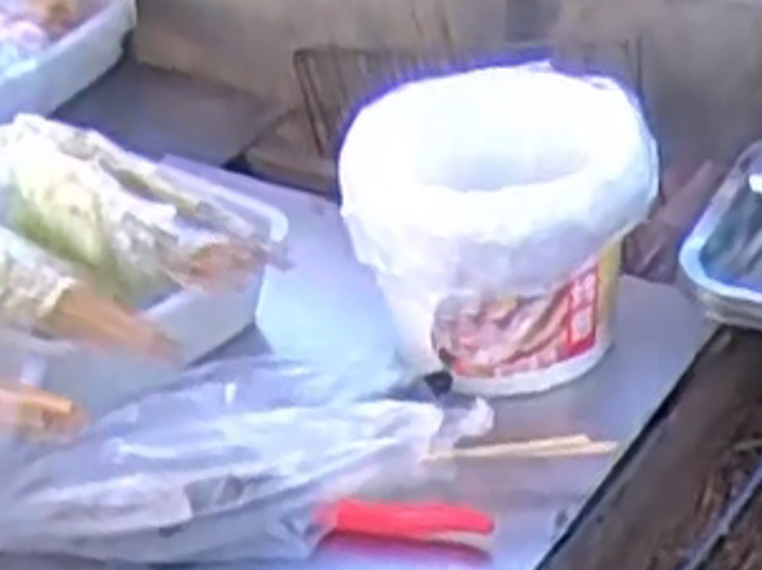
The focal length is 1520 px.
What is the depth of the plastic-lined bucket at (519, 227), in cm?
92.4
